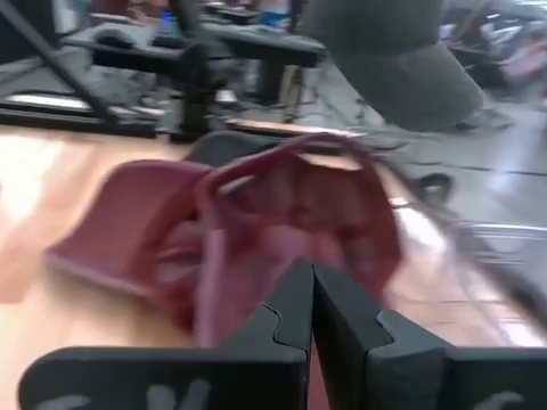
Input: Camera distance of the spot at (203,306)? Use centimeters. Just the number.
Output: 25.4
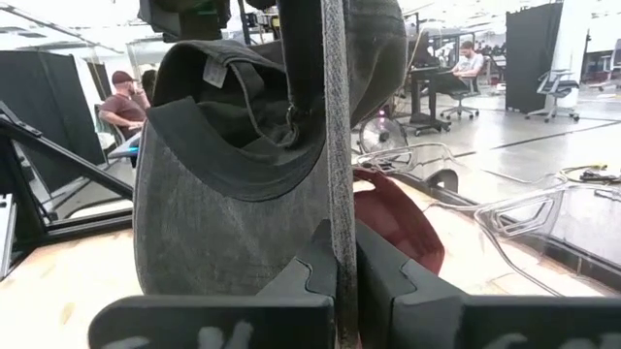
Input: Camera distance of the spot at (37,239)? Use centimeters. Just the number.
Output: 56.6
